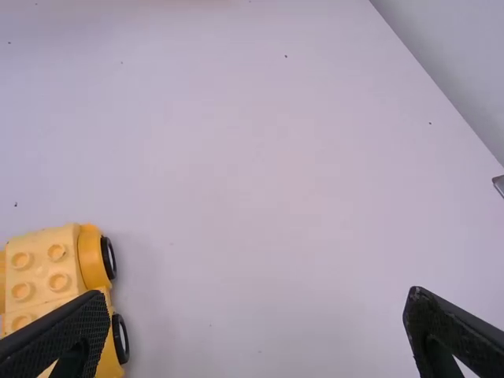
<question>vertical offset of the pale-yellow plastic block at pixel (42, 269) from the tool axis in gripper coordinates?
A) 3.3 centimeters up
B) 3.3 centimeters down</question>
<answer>B) 3.3 centimeters down</answer>
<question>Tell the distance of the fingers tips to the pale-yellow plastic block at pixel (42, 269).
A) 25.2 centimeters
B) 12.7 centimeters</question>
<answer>B) 12.7 centimeters</answer>
